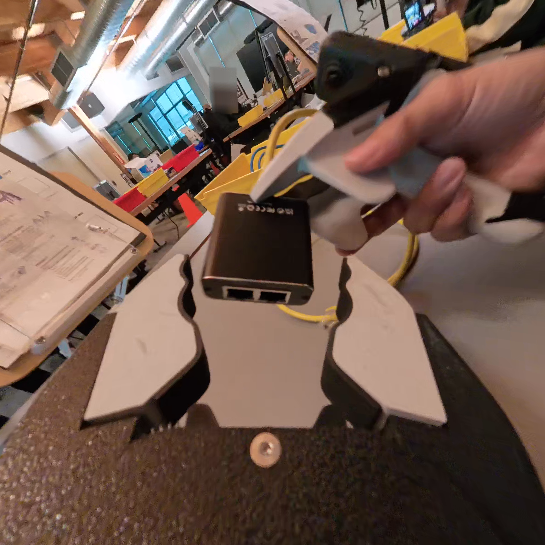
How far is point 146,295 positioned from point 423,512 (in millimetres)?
94

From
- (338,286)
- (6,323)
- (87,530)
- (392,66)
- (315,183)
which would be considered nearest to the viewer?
(87,530)

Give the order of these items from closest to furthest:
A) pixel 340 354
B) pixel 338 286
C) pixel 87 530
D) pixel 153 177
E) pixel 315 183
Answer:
pixel 87 530, pixel 340 354, pixel 315 183, pixel 338 286, pixel 153 177

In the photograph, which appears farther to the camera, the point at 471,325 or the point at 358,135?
the point at 471,325

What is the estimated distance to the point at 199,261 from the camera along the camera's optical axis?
0.56 metres

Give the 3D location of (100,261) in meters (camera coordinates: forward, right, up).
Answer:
(0.431, -0.297, 0.020)

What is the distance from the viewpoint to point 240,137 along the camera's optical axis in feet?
11.33

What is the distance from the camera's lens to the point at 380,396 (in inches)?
2.46

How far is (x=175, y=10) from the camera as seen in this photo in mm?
4909

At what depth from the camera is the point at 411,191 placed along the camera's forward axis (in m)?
0.15

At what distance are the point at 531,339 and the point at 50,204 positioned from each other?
25.17 inches

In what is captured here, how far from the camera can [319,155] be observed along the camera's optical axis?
5.12 inches

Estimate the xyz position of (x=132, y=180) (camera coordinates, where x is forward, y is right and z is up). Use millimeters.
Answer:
(4764, -2659, 1750)

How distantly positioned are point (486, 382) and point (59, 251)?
552 millimetres

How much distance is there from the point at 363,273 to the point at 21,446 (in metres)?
0.11

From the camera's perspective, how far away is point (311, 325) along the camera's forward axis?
261mm

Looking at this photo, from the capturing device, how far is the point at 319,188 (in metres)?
0.17

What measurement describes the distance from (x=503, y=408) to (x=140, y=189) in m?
2.15

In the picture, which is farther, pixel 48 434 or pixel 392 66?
pixel 392 66

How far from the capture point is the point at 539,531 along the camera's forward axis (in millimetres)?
43

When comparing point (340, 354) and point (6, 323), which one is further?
point (6, 323)

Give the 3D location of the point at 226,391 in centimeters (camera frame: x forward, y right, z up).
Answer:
(25.4, -4.7, -12.0)

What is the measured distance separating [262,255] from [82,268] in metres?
0.43
